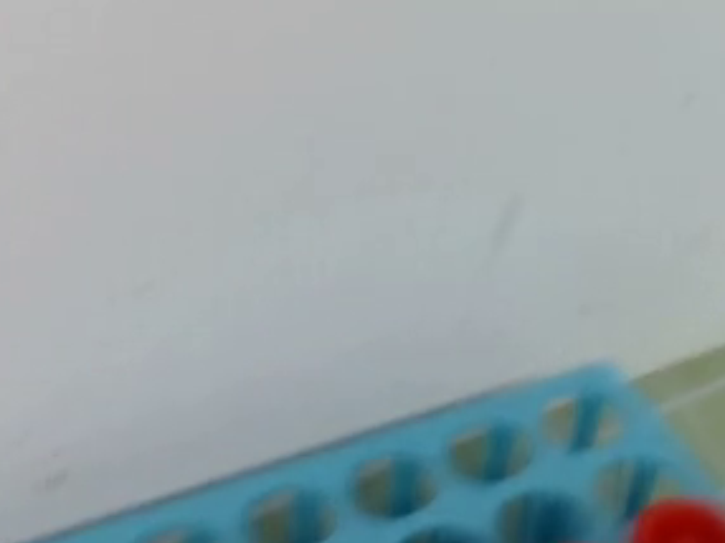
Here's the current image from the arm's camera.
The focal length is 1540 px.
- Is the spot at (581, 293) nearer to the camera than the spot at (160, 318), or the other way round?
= spot at (160, 318)
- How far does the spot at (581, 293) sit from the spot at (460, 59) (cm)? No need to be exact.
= 11
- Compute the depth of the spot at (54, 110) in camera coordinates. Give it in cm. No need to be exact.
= 35
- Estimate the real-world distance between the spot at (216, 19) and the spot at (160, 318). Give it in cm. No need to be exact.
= 9
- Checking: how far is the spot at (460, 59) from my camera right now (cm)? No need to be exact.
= 39
